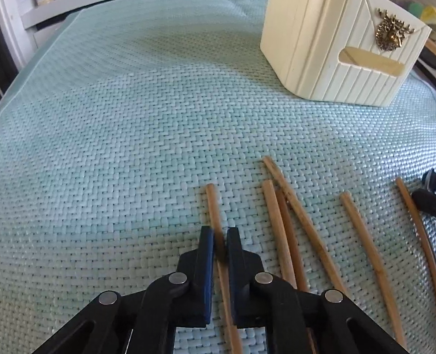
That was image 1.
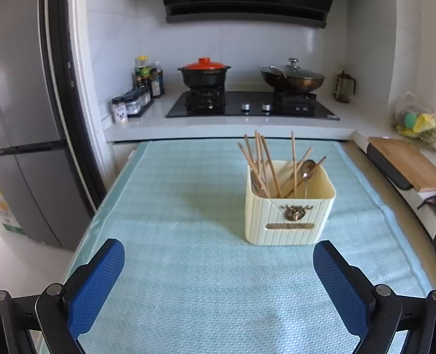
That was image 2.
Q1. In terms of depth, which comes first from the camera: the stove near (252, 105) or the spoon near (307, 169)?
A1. spoon

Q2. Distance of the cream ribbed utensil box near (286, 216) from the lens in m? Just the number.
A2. 0.382

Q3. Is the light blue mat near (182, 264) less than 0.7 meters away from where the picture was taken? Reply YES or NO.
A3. YES

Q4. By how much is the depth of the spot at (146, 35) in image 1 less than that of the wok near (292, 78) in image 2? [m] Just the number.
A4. 0.591

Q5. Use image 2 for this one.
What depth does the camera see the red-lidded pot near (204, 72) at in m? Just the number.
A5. 0.915

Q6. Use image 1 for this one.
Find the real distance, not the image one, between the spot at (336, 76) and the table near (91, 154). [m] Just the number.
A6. 0.220

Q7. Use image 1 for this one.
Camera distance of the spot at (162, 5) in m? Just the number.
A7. 0.350

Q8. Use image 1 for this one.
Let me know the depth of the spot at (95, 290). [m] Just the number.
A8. 0.104

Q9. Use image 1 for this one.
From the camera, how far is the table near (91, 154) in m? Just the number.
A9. 0.152

